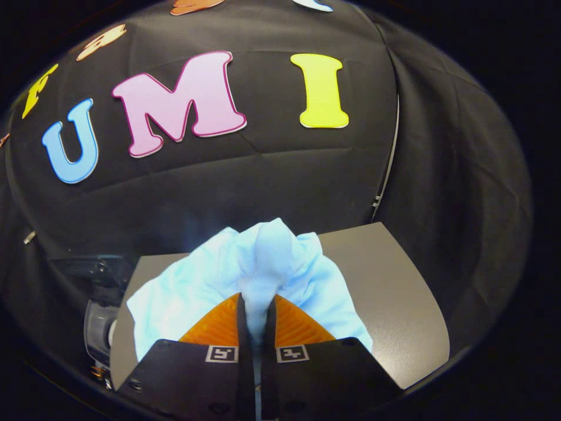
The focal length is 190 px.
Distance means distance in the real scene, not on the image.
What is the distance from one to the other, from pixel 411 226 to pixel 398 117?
18.44 inches

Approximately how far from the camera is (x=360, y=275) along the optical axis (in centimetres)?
20.5

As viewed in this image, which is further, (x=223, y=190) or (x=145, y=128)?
(x=223, y=190)

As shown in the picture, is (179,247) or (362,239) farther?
(179,247)

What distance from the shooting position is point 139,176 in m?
0.453

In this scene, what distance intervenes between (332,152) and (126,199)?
2.258 feet

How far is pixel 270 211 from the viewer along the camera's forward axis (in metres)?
0.654

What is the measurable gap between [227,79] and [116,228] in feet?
2.204

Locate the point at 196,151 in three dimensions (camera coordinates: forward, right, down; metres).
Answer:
(0.472, -0.228, -0.191)

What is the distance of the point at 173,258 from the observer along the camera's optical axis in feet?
0.776

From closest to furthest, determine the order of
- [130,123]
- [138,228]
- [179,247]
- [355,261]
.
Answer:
1. [355,261]
2. [130,123]
3. [138,228]
4. [179,247]

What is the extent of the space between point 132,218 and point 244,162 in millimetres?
442

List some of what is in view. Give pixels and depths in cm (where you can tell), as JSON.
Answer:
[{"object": "light blue cloth", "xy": [207, 280]}, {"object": "booth", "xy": [254, 187], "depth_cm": 58.3}, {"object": "grey table", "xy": [394, 292], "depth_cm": 18.1}]

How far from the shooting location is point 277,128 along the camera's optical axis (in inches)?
19.32

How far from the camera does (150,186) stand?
0.480m

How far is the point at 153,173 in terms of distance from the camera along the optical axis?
465mm

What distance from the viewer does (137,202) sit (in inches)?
19.29

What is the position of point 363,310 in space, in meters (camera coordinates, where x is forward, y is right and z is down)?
(0.167, 0.094, 0.121)
